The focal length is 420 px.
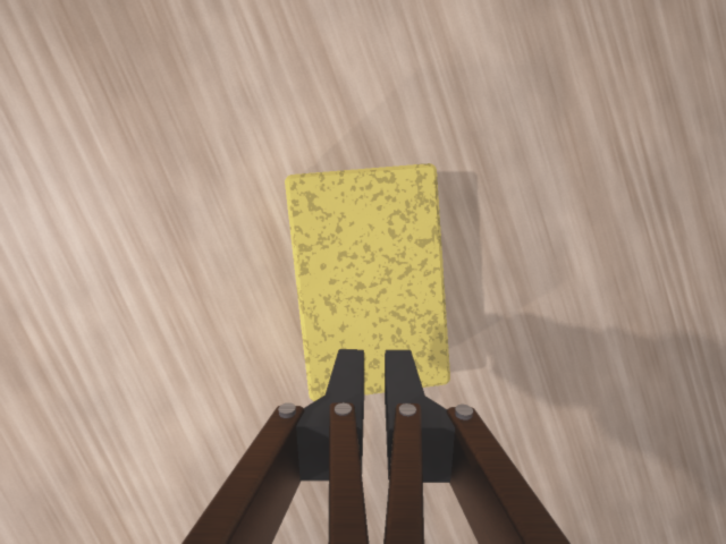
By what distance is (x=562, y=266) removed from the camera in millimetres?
243

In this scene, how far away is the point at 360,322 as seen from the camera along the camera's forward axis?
0.198 meters

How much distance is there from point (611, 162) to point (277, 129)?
188 mm

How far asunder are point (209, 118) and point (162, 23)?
49mm

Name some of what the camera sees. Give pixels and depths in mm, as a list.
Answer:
- sponge (369,270): 196 mm

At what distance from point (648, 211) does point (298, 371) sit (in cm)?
22.3

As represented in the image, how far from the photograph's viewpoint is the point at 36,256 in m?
0.213

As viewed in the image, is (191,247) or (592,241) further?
(592,241)

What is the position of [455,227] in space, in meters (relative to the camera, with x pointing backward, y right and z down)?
(-0.233, 0.052, -0.025)

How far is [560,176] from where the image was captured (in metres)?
0.236

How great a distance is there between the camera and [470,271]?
0.237 metres

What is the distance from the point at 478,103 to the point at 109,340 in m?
0.235

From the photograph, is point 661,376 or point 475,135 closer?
point 475,135

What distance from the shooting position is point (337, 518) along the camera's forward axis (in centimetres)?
8.1

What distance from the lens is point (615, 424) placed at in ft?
0.849

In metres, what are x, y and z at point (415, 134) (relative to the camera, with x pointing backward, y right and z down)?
(-0.225, 0.028, -0.074)

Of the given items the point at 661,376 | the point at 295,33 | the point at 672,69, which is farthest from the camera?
the point at 661,376

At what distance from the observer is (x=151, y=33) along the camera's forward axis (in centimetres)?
20.6
